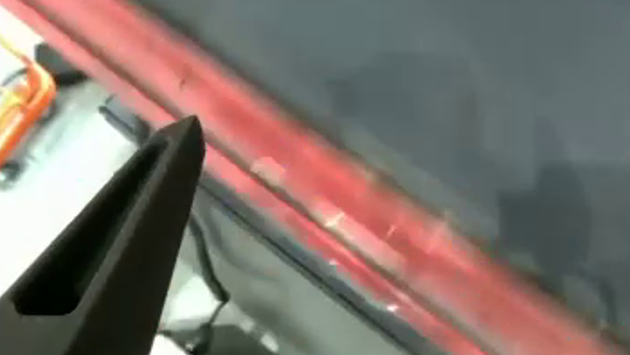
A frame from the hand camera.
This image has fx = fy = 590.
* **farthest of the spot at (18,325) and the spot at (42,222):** The spot at (42,222).
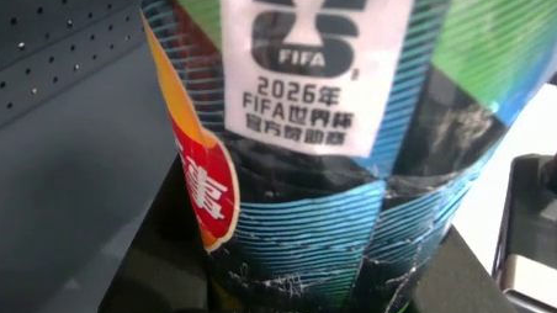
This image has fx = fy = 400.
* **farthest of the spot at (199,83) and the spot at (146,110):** The spot at (146,110).
